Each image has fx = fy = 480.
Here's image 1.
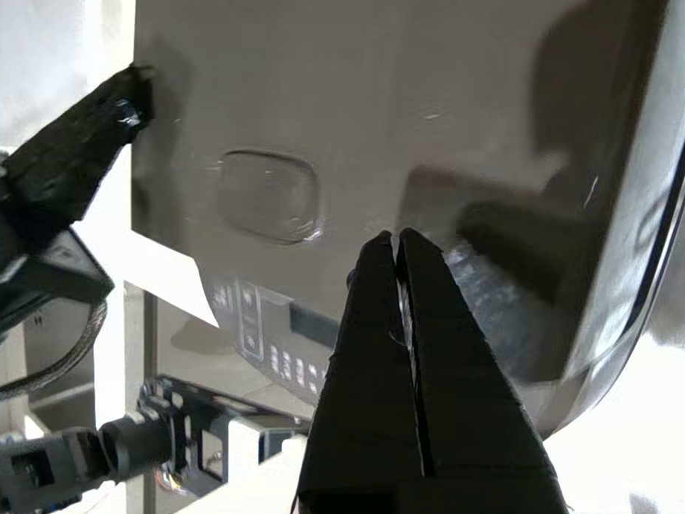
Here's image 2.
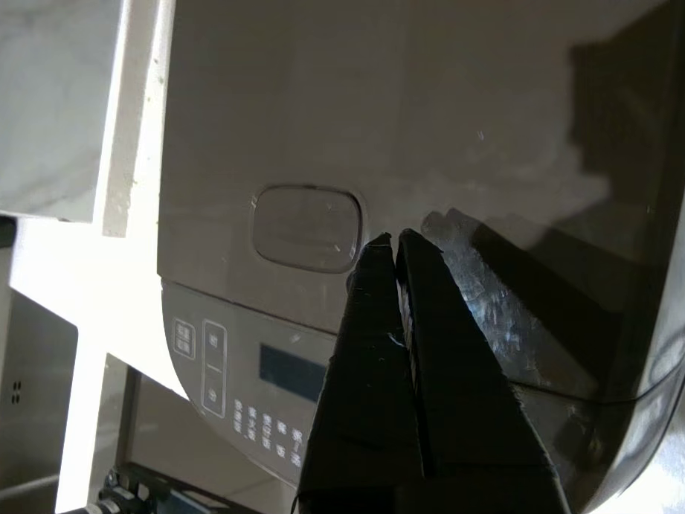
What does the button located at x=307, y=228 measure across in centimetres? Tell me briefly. Around 3.4 cm, I'd say.
